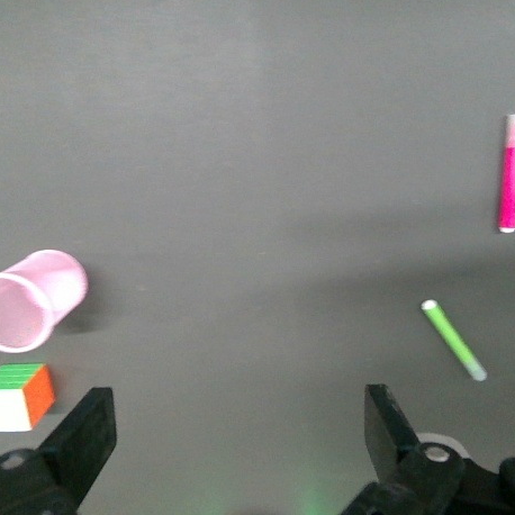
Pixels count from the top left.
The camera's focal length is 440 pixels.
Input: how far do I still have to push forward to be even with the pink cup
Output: about 13 inches
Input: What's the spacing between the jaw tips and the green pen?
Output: about 17 inches
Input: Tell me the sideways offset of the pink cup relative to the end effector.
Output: 11 inches to the left
